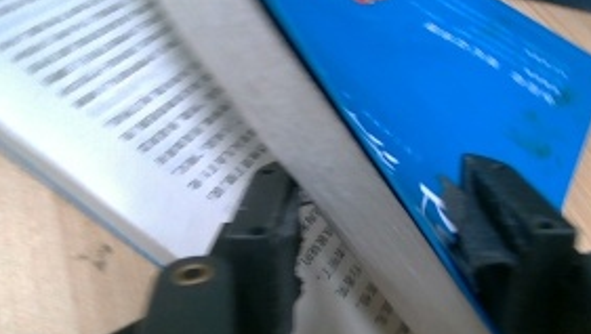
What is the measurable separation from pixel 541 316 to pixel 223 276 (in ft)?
0.17

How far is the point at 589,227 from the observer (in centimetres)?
17.0

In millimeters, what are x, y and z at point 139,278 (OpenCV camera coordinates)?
(-44, 32, 135)

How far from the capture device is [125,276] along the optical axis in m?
0.14

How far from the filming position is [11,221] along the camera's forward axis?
0.14m

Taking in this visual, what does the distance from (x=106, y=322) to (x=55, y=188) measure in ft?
0.15

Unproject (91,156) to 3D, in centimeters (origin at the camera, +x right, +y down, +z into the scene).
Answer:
(-5.9, -0.3, 14.0)

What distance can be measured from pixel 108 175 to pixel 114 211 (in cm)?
1.1

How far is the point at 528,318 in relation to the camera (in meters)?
0.07

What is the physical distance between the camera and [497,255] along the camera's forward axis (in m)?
0.07

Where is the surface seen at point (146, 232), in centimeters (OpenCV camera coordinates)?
(-3.9, 1.7, 12.7)

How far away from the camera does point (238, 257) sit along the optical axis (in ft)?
0.24

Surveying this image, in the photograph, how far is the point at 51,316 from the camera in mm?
128

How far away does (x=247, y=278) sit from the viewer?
0.242 feet

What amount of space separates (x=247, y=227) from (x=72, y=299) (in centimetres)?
8.0

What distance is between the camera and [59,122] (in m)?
0.15

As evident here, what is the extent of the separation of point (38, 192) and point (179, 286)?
10.0 centimetres
